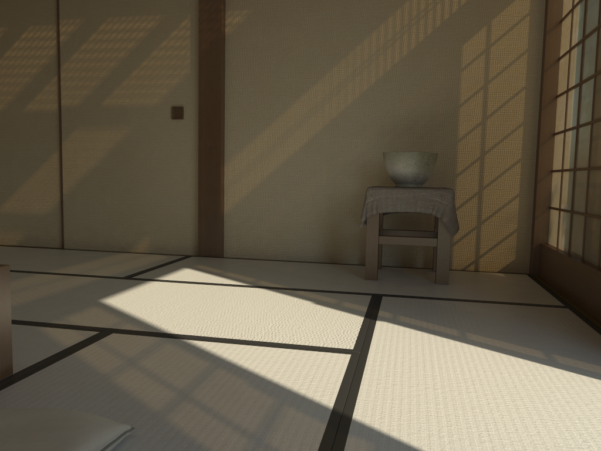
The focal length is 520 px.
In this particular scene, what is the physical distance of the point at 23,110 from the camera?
14.8ft

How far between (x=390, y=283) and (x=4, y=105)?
3686mm

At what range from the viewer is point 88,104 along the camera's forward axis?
435 cm

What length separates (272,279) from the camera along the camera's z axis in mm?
3263

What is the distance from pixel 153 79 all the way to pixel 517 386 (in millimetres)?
3604

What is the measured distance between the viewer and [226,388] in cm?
157

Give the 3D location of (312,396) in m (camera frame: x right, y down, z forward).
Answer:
(0.04, 0.50, 1.53)

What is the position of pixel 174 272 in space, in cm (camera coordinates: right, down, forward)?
(-83, 31, 343)

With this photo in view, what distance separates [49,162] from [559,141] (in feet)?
13.2

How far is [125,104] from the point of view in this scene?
4279 millimetres

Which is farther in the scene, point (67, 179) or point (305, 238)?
point (67, 179)

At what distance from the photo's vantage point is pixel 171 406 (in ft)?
4.72

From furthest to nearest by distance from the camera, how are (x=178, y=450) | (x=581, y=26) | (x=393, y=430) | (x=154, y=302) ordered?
(x=581, y=26), (x=154, y=302), (x=393, y=430), (x=178, y=450)

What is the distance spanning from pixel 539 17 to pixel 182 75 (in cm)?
266

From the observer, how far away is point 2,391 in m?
1.51

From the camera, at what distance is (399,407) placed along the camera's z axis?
1465 millimetres

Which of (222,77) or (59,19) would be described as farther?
(59,19)

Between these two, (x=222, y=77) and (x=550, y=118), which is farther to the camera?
(x=222, y=77)

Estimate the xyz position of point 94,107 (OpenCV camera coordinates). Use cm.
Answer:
(-172, -99, 434)

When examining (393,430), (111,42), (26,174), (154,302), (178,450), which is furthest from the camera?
(26,174)

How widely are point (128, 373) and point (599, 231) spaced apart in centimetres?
233

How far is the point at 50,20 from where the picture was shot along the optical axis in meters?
4.39

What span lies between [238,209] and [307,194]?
22.7 inches
